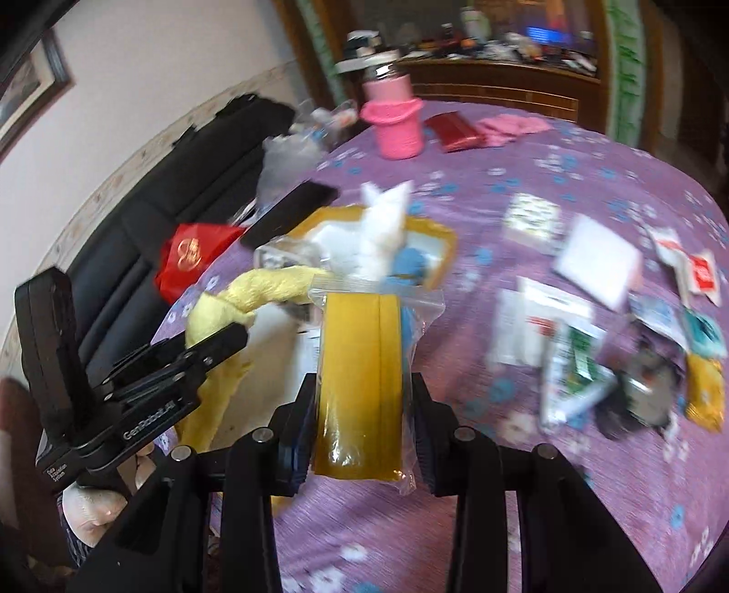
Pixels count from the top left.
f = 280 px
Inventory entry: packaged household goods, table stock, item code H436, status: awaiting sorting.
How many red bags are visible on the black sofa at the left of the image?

There is one red bag on the black sofa.

Point x=289, y=487 is how far from the camera (millimetres)?

65 mm.

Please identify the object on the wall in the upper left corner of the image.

It is a framed picture.

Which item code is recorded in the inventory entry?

Item code H436

ok so the tray at x=438, y=237 and the towel at x=269, y=287, which one is further away from the camera in this shot

The tray.

Estimate depth: point x=306, y=106. In millimetres, please.

1066 mm.

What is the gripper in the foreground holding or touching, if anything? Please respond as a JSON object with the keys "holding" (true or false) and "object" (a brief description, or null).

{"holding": true, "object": "flat yellow item in a clear plastic bag"}

